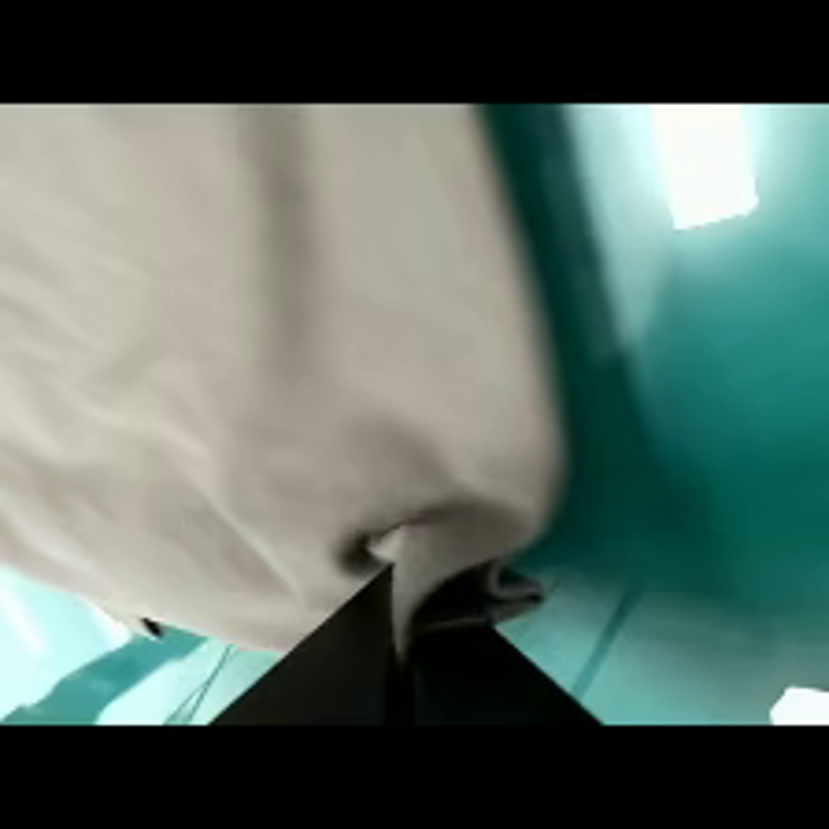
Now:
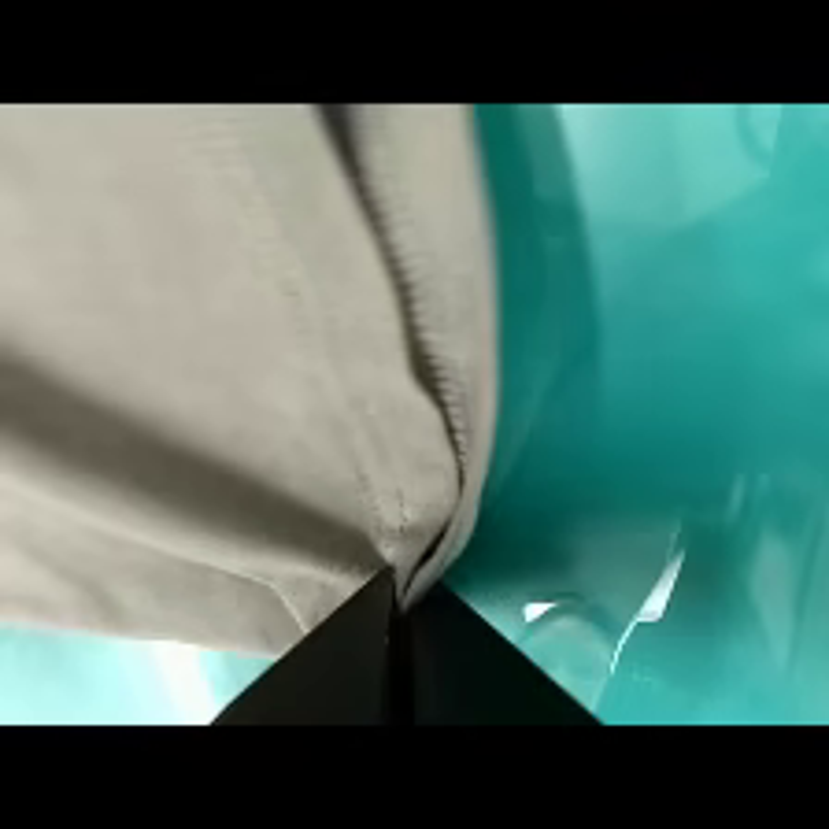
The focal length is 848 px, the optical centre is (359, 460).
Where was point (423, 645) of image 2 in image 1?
on the gripper
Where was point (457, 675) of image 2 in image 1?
on the gripper
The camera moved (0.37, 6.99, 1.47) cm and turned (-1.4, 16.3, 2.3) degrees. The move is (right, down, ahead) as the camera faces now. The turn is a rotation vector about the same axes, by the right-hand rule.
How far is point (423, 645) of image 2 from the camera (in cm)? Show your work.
In image 1: it moves with the camera, so can't triangulate
Estimated depth: about 13.0 cm
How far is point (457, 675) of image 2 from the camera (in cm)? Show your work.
In image 1: it moves with the camera, so can't triangulate
Estimated depth: about 11.7 cm
